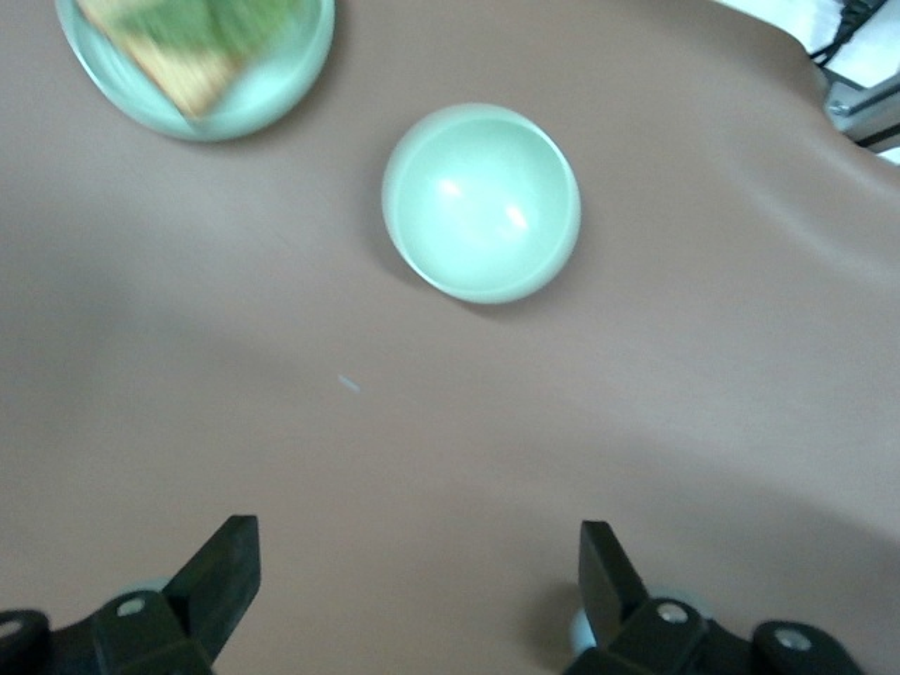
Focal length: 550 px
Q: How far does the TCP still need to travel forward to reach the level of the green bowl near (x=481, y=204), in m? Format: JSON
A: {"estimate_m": 0.277}
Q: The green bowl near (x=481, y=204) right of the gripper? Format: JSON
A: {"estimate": true}
